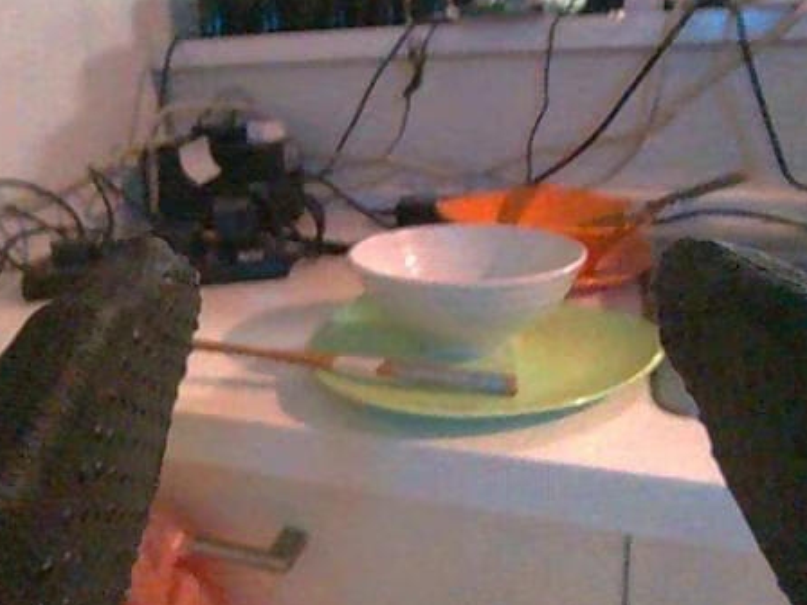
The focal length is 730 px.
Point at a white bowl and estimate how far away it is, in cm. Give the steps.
Position in the image: (467, 285)
Edges: (368, 291), (566, 291)
Apparent size = 566 - 368 = 198 px
Real size ≈ 12.5 cm
Depth = focal length · real size / apparent size = 730 · 12.5 / 198 = 46.1 cm
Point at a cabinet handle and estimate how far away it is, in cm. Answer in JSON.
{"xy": [276, 559], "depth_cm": 44.0}
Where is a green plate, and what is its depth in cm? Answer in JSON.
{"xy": [584, 352], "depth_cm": 48.1}
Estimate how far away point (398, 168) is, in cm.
92.3
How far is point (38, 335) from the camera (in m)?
0.074
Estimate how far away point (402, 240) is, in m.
0.561
